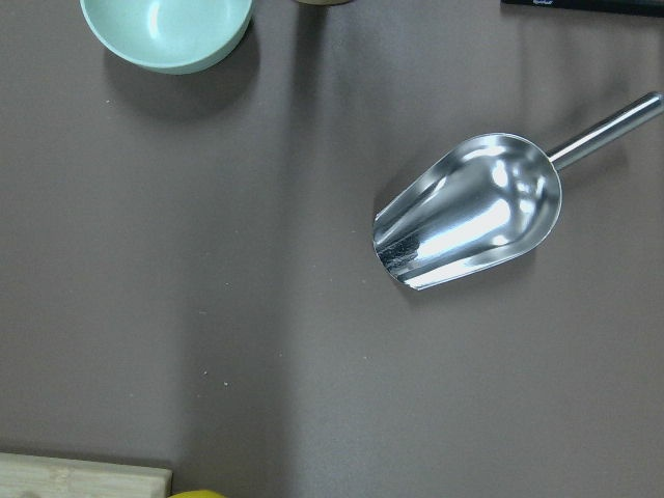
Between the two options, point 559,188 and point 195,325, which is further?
point 195,325

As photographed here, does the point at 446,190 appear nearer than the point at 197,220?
Yes

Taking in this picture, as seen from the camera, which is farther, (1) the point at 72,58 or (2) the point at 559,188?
(1) the point at 72,58

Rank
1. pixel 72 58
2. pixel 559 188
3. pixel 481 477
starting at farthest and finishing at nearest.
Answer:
pixel 72 58 → pixel 481 477 → pixel 559 188

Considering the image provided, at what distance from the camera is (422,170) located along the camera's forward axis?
0.406 metres

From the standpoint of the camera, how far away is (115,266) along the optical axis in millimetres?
405

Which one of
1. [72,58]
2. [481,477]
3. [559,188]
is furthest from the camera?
[72,58]

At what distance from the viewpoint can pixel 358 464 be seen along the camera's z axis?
0.392 metres

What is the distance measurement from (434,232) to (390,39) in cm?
17.3

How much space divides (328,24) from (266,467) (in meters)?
0.377

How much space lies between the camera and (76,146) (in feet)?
1.349

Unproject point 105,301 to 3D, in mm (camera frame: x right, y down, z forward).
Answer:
(-192, 45, 403)

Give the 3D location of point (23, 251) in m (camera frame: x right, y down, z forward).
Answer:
(-0.263, 0.004, 0.407)

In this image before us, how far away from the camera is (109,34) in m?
0.371

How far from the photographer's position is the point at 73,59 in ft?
1.364

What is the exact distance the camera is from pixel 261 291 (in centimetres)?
40.2

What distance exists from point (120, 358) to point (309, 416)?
165mm

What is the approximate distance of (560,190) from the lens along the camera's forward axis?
1.198 feet

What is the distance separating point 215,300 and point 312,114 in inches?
7.00

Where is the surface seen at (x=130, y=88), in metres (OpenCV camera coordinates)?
(-0.175, -0.137, 0.413)

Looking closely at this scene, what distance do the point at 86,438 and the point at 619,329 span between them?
45.0 centimetres

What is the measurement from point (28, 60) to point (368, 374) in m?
0.399

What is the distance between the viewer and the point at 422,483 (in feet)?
1.281
